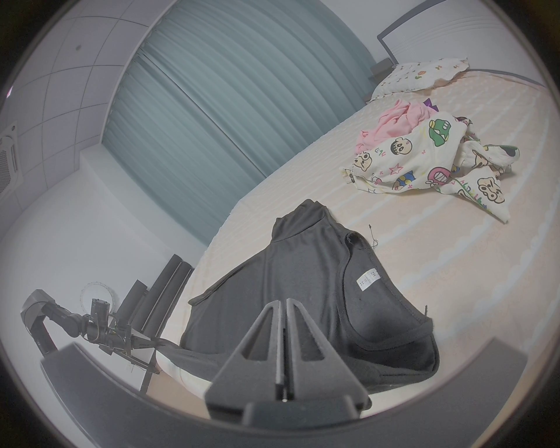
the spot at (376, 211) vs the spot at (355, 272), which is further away spot at (376, 211)
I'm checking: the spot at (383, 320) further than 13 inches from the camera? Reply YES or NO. NO.
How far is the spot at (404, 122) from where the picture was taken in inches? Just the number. 9.0
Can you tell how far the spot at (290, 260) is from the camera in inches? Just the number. 12.9
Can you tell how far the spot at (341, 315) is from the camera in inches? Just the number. 6.8
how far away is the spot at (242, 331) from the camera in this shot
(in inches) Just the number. 10.3
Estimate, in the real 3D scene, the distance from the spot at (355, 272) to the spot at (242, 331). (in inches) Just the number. 9.7
